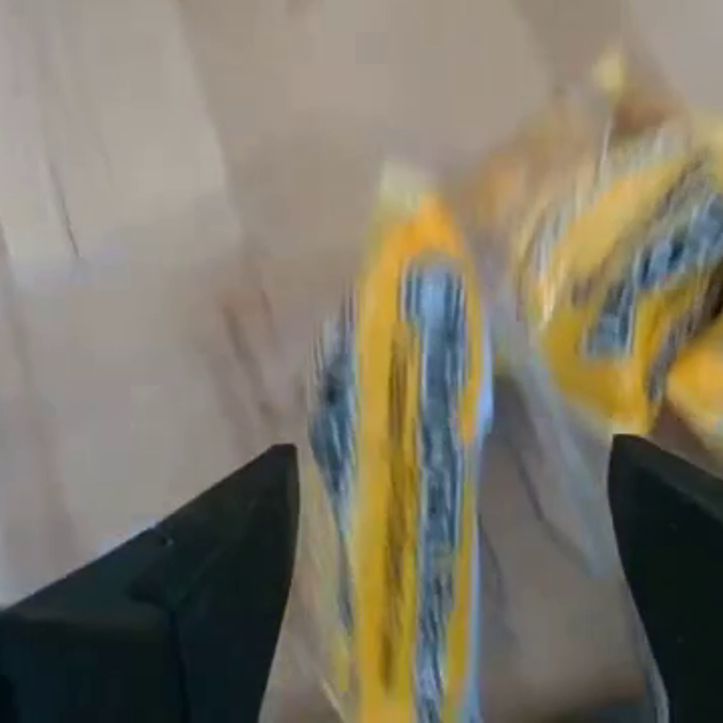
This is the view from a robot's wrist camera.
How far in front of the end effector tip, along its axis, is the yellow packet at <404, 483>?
About 3.8 cm.
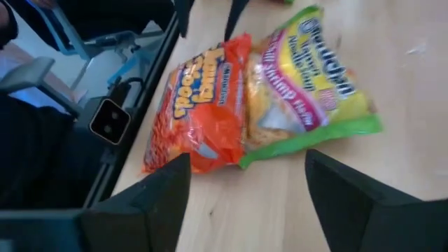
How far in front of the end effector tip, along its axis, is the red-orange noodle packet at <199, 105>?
About 10.9 cm.
